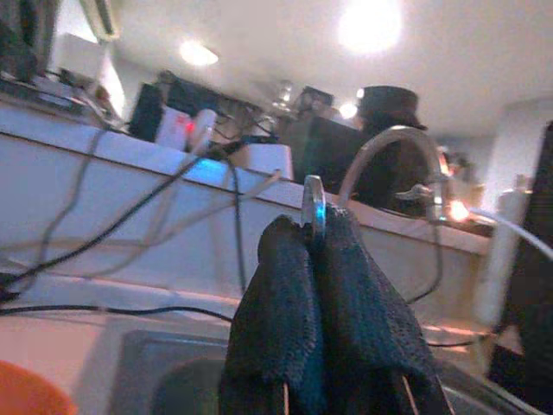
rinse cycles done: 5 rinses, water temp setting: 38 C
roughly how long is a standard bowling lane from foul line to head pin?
It's about 18.3 meters, or 60 feet.
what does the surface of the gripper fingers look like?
They look dark and rough, like a coarse fabric or grippy rubber covering.
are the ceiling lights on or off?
On
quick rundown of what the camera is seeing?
It's a low view over a sink, with dark gripper fingers in the middle pinching something shiny. A curved faucet is behind them, and several cables run along the pale wall. A cluttered ledge sits above, and part of an orange object shows in the bottom left corner.
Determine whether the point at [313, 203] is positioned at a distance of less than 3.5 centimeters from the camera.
no
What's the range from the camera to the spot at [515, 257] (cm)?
approximately 55.6 centimeters
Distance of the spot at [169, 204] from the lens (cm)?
approximately 47.7 centimeters
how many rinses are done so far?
5 rinses
